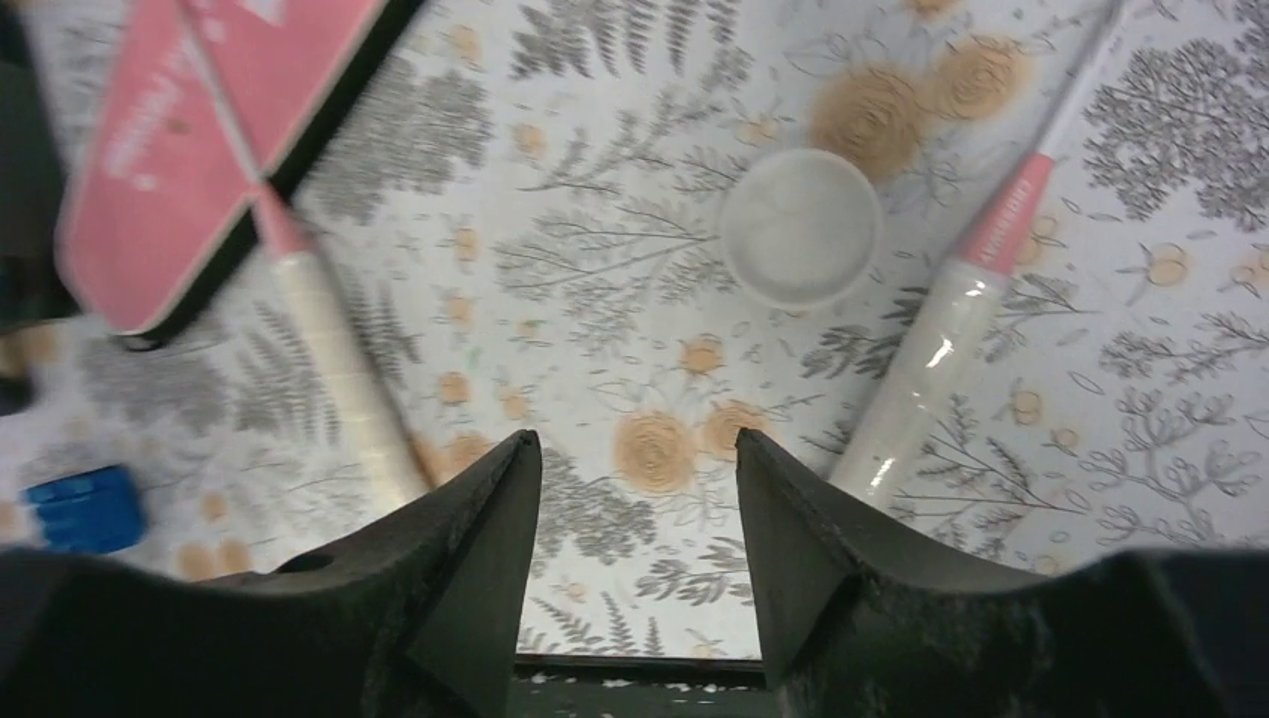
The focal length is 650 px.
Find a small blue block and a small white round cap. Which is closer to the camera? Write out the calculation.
Small blue block: pixel (86, 509), depth ≈ 43.3 cm
Small white round cap: pixel (801, 226), depth ≈ 27.4 cm
Comparison: 27.4 < 43.3
Closer: small white round cap
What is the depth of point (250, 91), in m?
0.344
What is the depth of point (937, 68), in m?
0.248
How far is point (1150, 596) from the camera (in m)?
0.033
